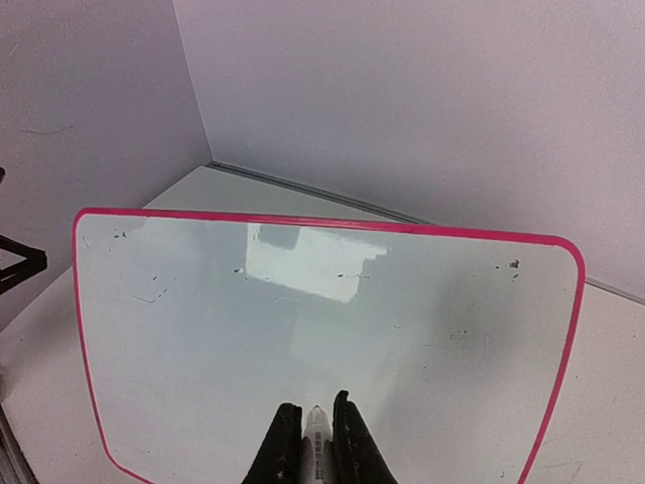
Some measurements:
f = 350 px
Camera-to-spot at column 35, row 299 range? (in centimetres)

56.2 centimeters

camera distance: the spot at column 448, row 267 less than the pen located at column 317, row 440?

no

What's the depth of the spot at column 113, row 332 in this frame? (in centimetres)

27.6 centimeters

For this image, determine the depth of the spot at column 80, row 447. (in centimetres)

34.4 centimeters

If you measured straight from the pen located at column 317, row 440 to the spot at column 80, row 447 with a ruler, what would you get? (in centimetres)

47.7 centimeters

